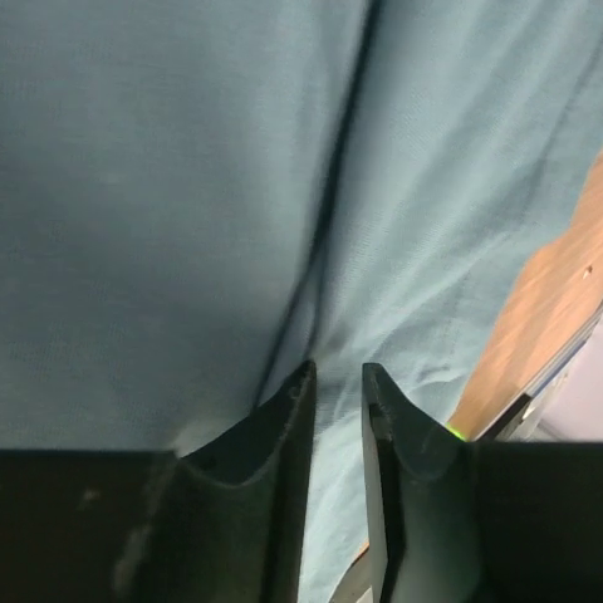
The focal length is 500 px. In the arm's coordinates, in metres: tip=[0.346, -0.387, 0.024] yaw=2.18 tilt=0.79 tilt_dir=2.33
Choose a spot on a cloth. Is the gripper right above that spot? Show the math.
Cloth: at (141, 145)
Spot straight below the gripper: (334, 360)
Gap right in the image: about -0.036 m
Gap up in the image: about 0.080 m
Image right, in the arm's axes = (cos(yaw), sin(yaw)) = (cos(2.18), sin(2.18)) = (-0.572, 0.820)
Image up, in the arm's axes = (-sin(yaw), cos(yaw)) = (-0.820, -0.572)
Move = gap right * image right + gap up * image up = -0.036 * (-0.572, 0.820) + 0.080 * (-0.820, -0.572) = (-0.045, -0.075) m
Target = tip + move = (0.346, -0.387) + (-0.045, -0.075) = (0.301, -0.462) m
Length of the move = sqrt((-0.045)^2 + (-0.075)^2) = 0.087 m
Lined up (within 0.02 m)? 0.087 >= 0.02, so no
